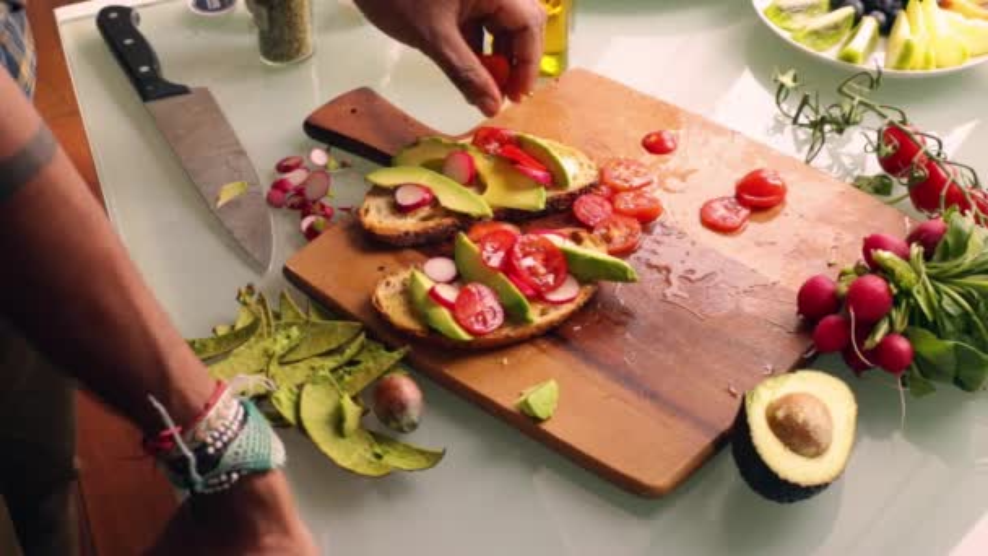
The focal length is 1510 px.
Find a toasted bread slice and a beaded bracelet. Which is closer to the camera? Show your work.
Toasted bread slice: at (450, 221), depth ~ 112.5 cm
Beaded bracelet: at (218, 446), depth ~ 86.5 cm
Comparison: 86.5 < 112.5
Closer: beaded bracelet
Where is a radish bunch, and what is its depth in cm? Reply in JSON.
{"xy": [866, 303], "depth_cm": 100.5}
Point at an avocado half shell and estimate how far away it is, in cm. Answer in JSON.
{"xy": [795, 434], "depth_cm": 94.0}
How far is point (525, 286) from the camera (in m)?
1.063
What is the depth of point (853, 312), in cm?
101.3
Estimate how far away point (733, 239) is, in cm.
113.7
